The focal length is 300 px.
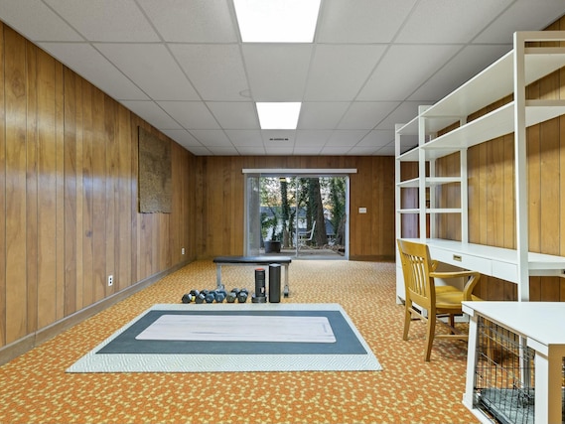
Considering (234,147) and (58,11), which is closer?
(58,11)

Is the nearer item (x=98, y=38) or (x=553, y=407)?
(x=553, y=407)

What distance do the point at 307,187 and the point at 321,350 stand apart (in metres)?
5.59

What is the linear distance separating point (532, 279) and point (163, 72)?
3546 millimetres

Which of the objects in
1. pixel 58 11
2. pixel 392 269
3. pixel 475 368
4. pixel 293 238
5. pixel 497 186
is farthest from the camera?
pixel 293 238

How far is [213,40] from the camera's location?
2.32 m

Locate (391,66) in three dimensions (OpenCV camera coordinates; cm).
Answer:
(98, -131, 276)

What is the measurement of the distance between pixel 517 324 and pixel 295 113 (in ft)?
11.2

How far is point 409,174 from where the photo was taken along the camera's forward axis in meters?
7.09

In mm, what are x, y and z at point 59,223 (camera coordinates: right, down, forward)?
(-1973, 105, 2652)

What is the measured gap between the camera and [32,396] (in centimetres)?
174

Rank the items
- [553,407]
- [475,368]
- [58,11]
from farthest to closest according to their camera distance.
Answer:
[58,11], [475,368], [553,407]

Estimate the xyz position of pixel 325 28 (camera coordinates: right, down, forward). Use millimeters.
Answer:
(305, -1318, 2189)

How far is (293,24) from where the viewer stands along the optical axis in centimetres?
216

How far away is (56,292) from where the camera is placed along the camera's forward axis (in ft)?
8.60

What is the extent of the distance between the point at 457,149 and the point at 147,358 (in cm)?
350

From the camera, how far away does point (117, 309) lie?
3.37 meters

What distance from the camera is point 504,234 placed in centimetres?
278

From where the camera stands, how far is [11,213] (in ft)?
7.12

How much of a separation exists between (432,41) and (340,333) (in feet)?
8.18

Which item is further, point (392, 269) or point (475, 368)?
point (392, 269)

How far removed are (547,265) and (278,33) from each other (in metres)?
2.31

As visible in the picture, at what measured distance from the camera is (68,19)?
206 cm
